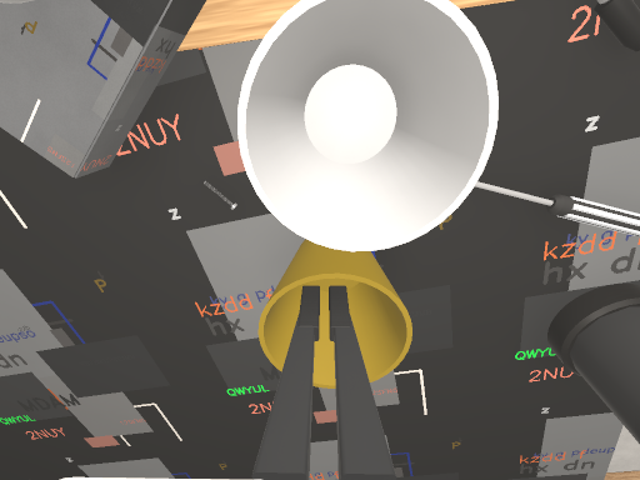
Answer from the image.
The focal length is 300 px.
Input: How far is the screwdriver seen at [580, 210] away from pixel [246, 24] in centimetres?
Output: 24.1
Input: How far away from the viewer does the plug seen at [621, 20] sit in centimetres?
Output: 15.6
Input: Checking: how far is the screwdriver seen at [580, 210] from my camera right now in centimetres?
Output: 20.0
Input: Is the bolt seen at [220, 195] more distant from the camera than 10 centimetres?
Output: Yes.
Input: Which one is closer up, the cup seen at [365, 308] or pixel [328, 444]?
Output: cup seen at [365, 308]
